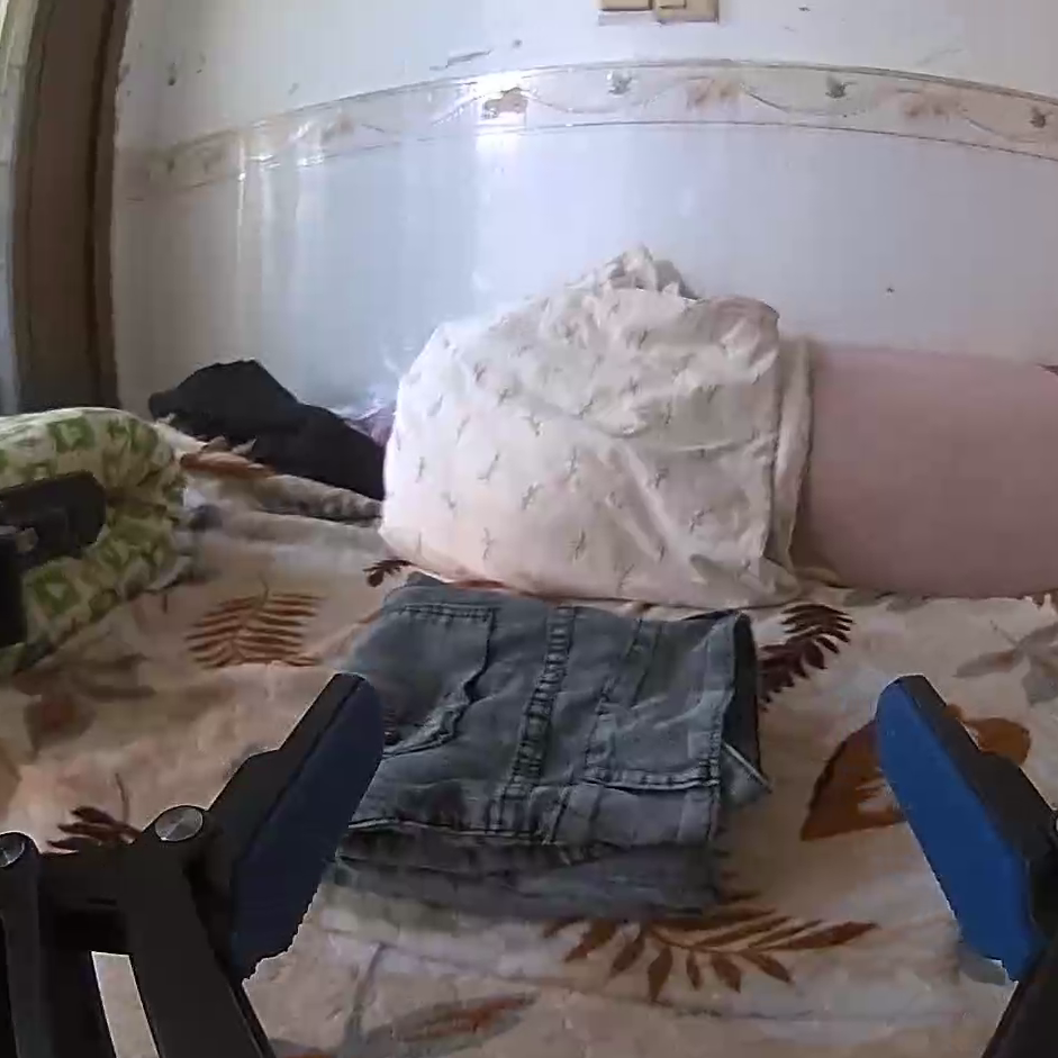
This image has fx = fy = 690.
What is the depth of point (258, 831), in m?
0.070
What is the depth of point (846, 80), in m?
0.790
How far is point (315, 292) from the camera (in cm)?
104.3
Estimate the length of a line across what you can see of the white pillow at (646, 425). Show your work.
True span ≈ 40.7 cm
Opposite edges: (396, 408), (805, 437)
Span in the image = √((805 − 396)² + (437 − 408)²) = 410 px
